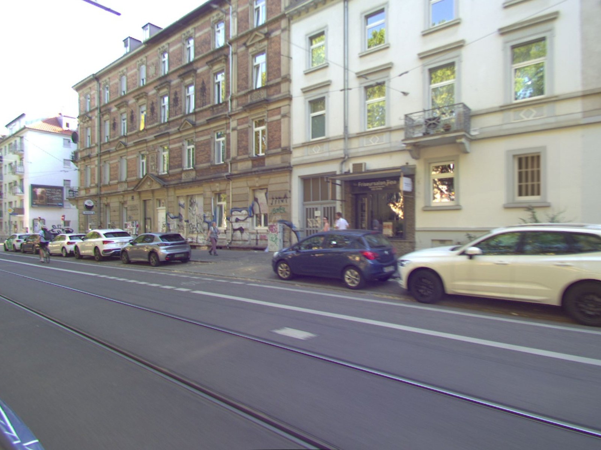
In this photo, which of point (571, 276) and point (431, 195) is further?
point (431, 195)

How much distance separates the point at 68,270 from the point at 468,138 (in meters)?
16.4

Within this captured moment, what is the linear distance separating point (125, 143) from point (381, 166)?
23.5 metres

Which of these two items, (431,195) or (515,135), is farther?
(431,195)

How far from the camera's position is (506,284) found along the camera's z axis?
7.07 meters

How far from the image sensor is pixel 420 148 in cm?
1505

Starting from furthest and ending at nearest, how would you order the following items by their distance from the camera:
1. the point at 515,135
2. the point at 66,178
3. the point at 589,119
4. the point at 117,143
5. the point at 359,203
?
the point at 66,178 > the point at 117,143 > the point at 359,203 > the point at 515,135 > the point at 589,119

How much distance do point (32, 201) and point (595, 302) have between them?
5700 centimetres

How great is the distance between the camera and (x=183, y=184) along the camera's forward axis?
25176 mm

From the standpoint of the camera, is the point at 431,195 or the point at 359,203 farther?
the point at 359,203

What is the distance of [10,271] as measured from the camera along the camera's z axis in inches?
576

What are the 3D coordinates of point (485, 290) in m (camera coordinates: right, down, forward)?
(3.61, 1.24, 7.33)

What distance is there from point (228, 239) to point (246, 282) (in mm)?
11573

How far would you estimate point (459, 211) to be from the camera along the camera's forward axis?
46.4ft

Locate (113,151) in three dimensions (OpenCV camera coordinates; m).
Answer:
(-16.08, -6.11, 31.98)

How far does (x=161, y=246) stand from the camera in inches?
630

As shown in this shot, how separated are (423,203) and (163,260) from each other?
10987mm

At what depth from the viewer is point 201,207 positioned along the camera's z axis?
2472 cm

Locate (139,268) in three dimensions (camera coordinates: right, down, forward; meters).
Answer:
(-7.09, 1.87, 16.45)

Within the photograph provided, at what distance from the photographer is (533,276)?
6.78 meters

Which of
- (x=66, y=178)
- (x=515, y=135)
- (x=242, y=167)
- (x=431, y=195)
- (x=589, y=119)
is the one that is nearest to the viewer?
(x=589, y=119)

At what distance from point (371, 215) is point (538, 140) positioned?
8.27 metres

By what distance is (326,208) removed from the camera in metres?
18.2
